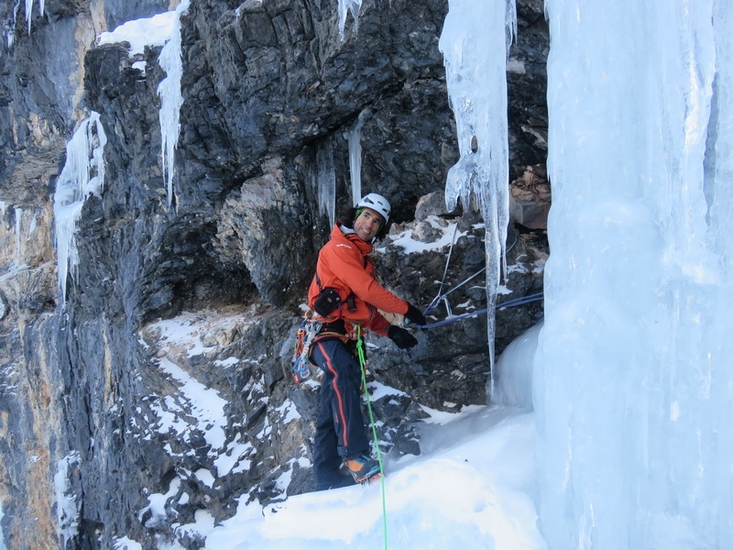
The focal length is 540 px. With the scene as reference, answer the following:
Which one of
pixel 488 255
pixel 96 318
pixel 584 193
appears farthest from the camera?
pixel 96 318

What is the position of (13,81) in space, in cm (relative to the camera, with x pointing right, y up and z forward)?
(-655, 359, 1009)

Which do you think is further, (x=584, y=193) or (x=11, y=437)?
(x=11, y=437)

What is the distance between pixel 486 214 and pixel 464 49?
1.07 meters

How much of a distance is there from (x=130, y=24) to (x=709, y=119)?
7516 mm

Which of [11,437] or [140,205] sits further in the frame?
[11,437]

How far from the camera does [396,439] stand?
4.56 m

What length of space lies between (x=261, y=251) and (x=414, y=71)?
121 inches

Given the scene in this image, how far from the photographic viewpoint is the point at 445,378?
4.68m

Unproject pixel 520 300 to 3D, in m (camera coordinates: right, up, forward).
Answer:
(1.22, -0.20, 4.30)

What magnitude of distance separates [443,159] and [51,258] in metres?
9.23

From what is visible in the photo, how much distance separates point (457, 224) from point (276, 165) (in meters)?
2.64

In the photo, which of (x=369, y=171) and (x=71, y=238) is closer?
(x=369, y=171)

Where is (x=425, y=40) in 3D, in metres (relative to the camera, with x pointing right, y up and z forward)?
(0.51, 2.02, 4.70)

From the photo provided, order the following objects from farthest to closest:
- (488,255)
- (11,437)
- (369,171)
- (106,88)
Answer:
(11,437)
(106,88)
(369,171)
(488,255)

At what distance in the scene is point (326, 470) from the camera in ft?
13.3

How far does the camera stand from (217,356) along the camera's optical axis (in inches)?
276

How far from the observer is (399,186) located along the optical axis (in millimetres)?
6016

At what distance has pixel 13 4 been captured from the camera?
9680 mm

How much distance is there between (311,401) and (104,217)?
514cm

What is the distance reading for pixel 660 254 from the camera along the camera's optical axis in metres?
2.11

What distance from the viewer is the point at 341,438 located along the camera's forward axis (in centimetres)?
366

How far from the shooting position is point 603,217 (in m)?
2.25
